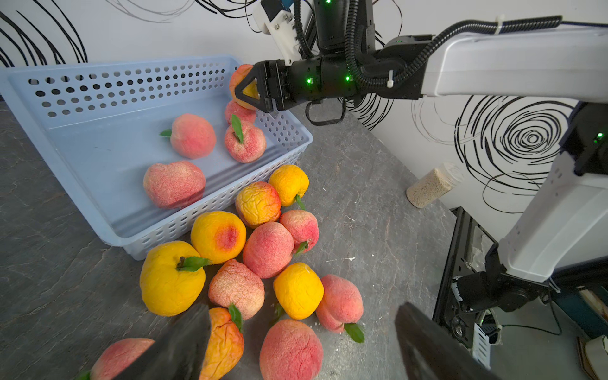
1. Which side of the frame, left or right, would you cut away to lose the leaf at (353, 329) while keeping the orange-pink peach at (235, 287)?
right
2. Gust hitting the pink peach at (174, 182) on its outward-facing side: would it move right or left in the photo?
right
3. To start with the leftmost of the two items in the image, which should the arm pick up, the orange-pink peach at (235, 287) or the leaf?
the orange-pink peach
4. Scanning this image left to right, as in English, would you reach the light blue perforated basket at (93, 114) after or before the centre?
before
